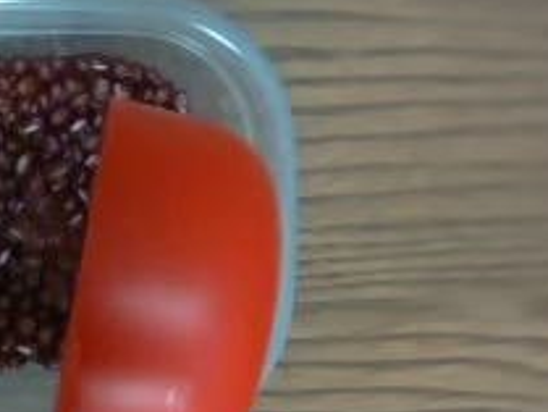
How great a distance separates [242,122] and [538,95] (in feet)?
0.48

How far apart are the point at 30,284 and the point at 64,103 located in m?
0.05

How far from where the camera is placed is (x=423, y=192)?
0.32 metres

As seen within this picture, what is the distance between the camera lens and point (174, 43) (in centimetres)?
21.5

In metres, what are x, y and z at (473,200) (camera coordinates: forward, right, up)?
(0.326, 0.068, 0.001)

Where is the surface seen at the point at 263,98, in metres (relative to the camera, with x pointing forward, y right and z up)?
(0.213, -0.004, 0.026)

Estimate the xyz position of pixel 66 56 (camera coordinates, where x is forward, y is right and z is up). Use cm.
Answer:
(23.1, -5.6, 4.1)

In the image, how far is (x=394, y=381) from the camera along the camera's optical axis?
32.5 cm

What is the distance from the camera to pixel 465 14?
314mm

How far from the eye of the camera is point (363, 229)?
311 millimetres

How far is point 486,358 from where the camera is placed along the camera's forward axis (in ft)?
1.11

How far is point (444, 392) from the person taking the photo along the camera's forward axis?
1.097 feet

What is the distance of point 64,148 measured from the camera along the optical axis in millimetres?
240

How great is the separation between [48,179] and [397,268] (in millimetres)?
136

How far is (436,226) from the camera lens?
32.2 cm
